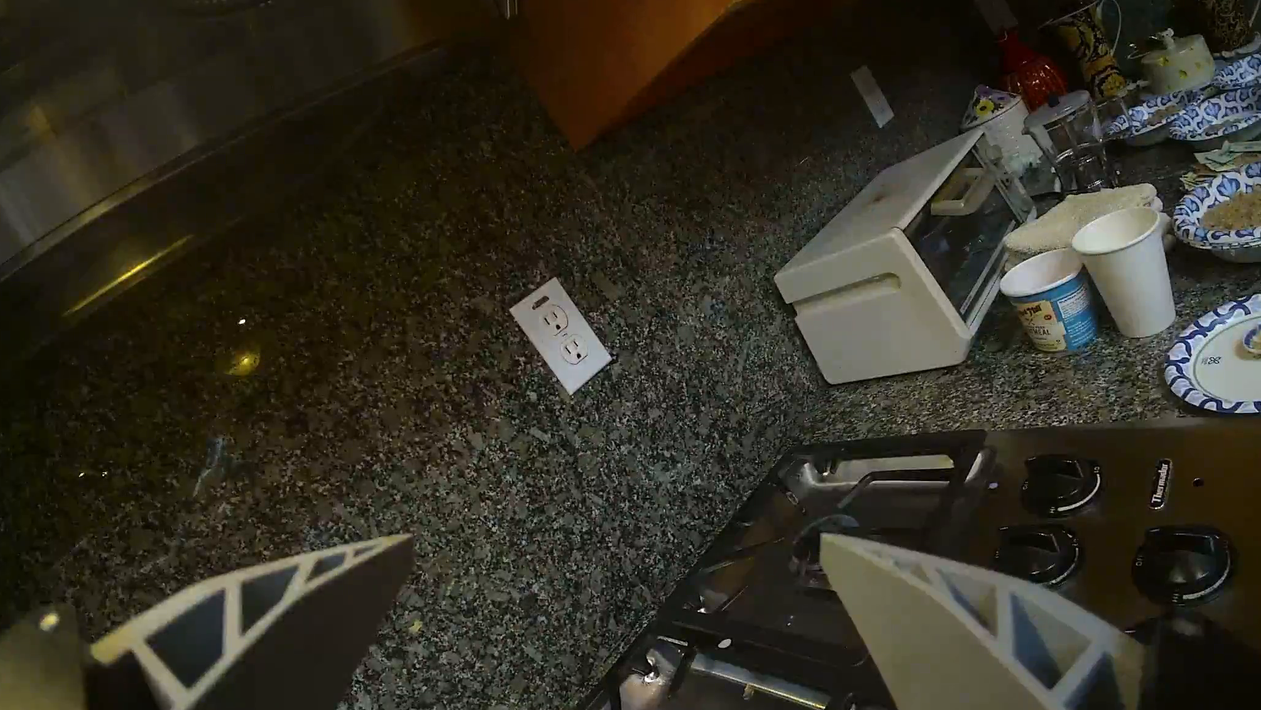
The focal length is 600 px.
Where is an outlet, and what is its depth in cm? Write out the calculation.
Pixel: (548, 315)
Edges: (531, 293), (591, 377)
Apparent size = √((591 - 531)² + (377 - 293)²) = 103 px
Physical size ≈ 11.2 cm
Distance from the camera = focal length · physical size / apparent size = 600 · 11.2 / 103 = 65.2 cm
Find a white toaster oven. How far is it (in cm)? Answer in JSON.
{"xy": [890, 290], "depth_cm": 69.1}
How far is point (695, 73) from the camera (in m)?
0.66
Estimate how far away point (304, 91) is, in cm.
48.1
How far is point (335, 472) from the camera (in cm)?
51.4
